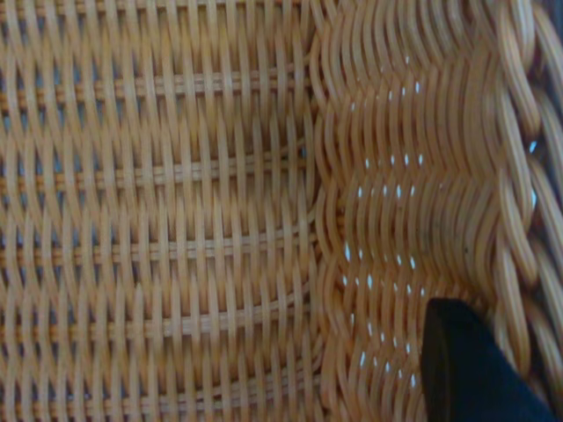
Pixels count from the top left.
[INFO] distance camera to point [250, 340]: 18.8 cm
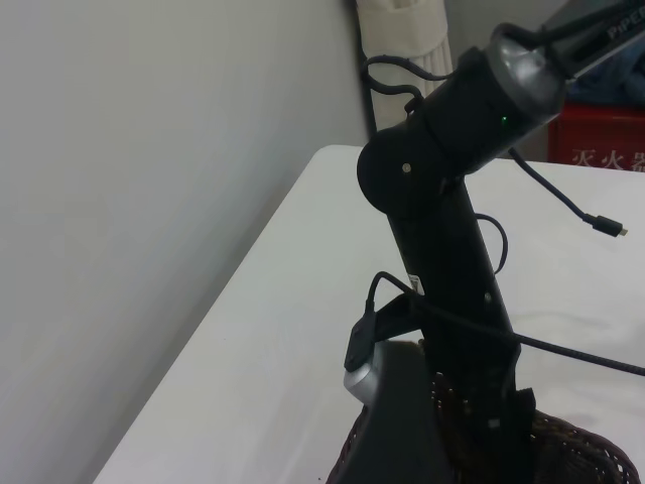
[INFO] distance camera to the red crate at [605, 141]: 131.8 cm
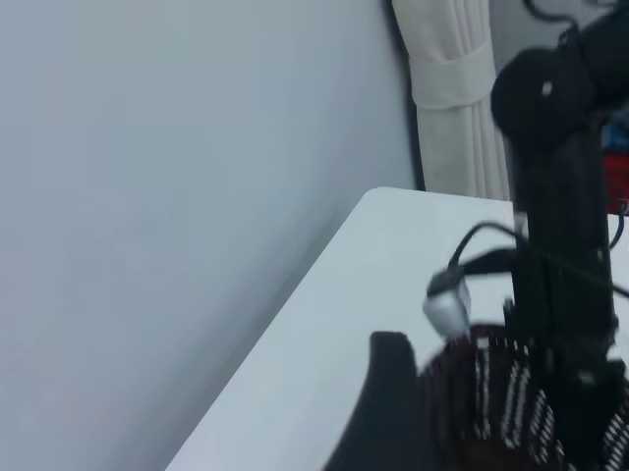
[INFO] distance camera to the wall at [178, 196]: 76.1 cm
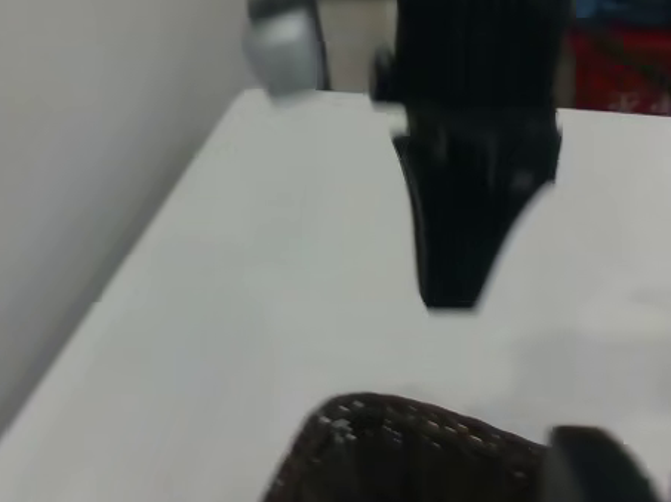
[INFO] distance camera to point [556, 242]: 75.3 cm
